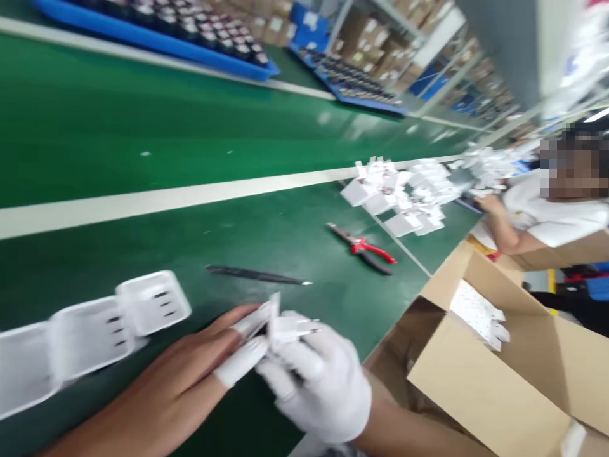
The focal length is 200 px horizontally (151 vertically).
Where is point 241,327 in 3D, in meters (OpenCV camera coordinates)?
(-0.054, 0.118, 0.192)

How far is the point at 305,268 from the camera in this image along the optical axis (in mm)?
304

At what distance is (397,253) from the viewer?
0.388 meters

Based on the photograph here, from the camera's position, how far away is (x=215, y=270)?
26.3 centimetres

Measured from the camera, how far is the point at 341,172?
0.465 meters

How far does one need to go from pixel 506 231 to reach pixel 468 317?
0.483m

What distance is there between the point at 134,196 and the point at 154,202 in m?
0.027

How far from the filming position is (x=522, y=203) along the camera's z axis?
0.629 m

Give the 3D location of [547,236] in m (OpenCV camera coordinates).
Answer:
(0.838, 0.036, 0.550)

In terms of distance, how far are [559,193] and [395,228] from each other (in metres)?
0.647

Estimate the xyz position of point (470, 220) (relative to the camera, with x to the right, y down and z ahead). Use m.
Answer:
(0.569, -0.035, 0.593)

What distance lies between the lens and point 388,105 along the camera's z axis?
2.906 ft

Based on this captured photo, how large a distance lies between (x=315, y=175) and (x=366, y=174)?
108 mm

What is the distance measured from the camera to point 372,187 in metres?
0.407

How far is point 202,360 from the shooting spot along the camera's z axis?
162 mm

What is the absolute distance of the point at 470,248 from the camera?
0.648 m
